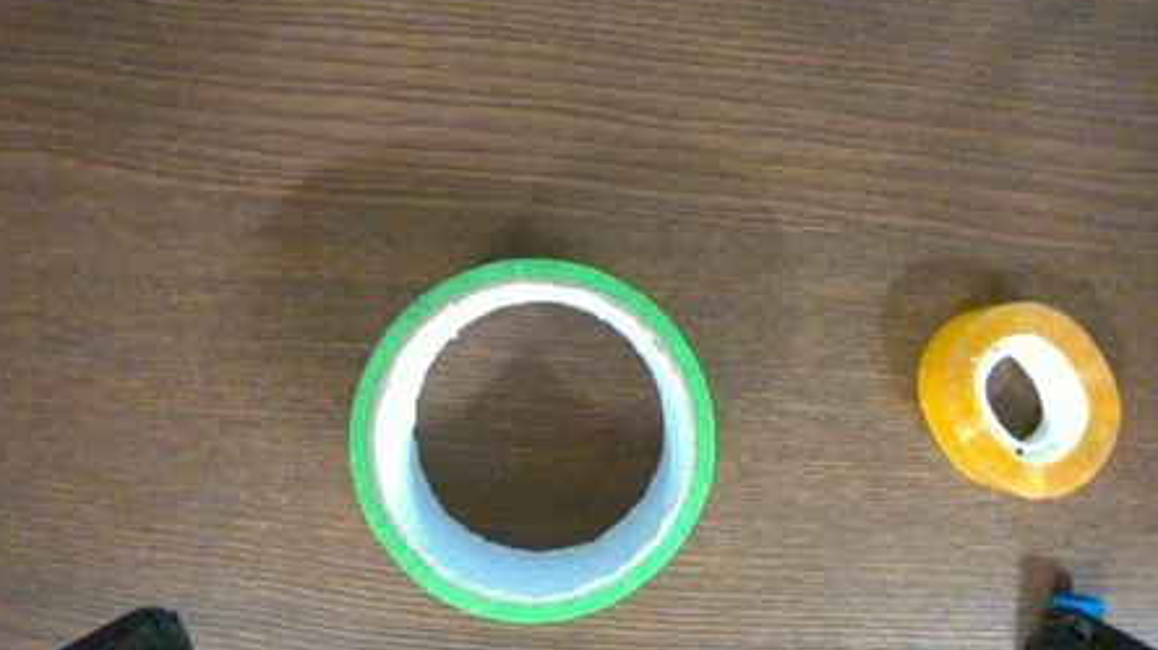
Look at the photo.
In the camera view, does sliding the green tape roll seen at (507, 583) toward the yellow tape roll seen at (1041, 465) mean moving it right or left? Right
If the picture were mirrored vertically, on which side of the green tape roll seen at (507, 583) would the yellow tape roll seen at (1041, 465) show up, right or left? Right
